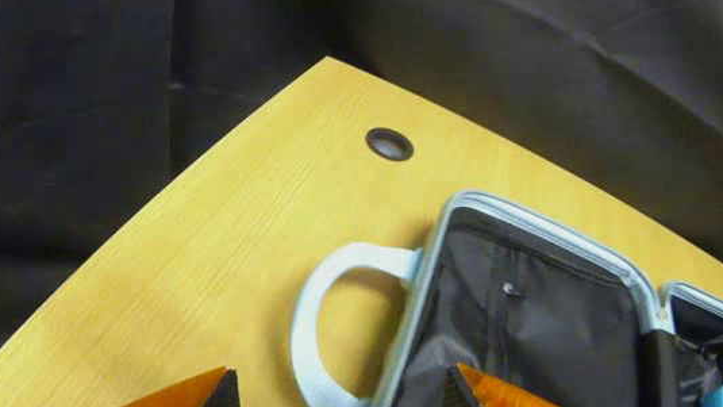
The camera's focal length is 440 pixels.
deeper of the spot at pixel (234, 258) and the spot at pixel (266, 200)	the spot at pixel (266, 200)
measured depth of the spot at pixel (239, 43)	55 centimeters
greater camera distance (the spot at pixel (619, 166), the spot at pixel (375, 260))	the spot at pixel (619, 166)
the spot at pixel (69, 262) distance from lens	70 centimeters
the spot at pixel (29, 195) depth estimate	54 centimeters
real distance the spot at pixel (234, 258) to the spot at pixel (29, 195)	49 centimeters
